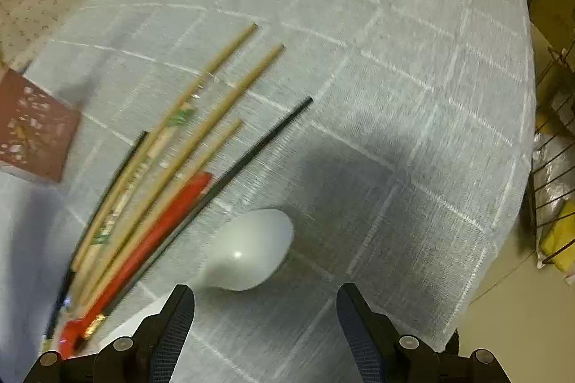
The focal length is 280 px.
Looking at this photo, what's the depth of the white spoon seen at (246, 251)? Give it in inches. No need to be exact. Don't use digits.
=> five inches
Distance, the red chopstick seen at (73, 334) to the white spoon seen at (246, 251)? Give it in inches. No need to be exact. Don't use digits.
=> six inches
